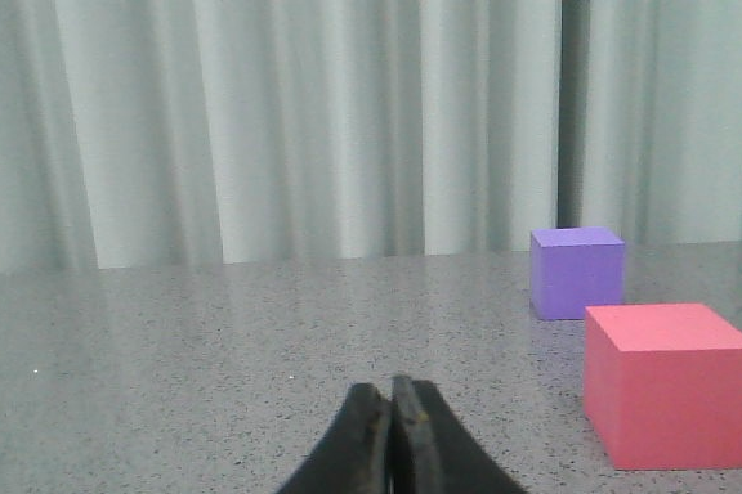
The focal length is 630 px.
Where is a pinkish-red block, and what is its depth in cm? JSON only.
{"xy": [673, 372], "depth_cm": 28.2}
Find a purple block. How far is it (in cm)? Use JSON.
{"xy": [577, 263], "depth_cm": 47.6}
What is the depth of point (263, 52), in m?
0.683
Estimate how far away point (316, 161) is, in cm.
71.1
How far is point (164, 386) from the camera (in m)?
0.411
